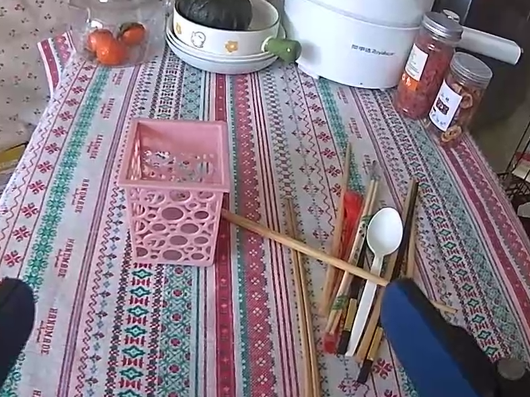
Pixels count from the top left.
<question>The pink basket at x=177, y=165 width?
A: 31 cm B: 3 cm C: 7 cm D: 14 cm</question>
<answer>C: 7 cm</answer>
<question>The pink basket at x=177, y=165: how long?
A: 12 cm B: 6 cm</question>
<answer>A: 12 cm</answer>
<question>What is the direct line distance between the squash at x=218, y=5 and the pink basket at x=177, y=165?
A: 27 cm B: 45 cm</question>
<answer>A: 27 cm</answer>
<question>I want to know how far the white plastic spoon at x=386, y=226 is from the camera.
A: 72 cm B: 37 cm</question>
<answer>B: 37 cm</answer>
<question>Camera-wise, the squash at x=218, y=5 or the pink basket at x=177, y=165, which is closer?
A: the squash B: the pink basket</question>
<answer>B: the pink basket</answer>
